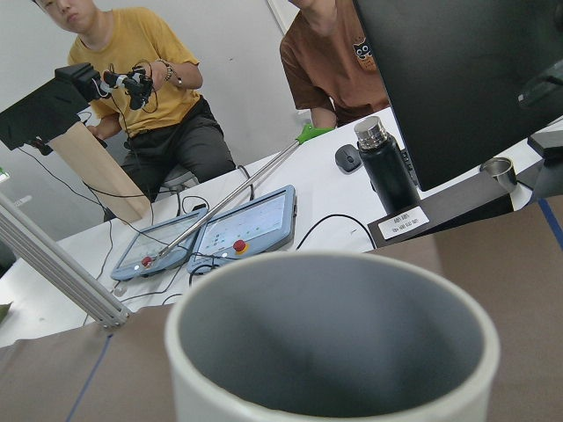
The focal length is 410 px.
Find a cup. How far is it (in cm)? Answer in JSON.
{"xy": [282, 336], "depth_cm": 14.8}
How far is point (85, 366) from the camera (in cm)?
79.7
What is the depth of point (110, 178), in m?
1.454
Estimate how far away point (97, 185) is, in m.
1.450
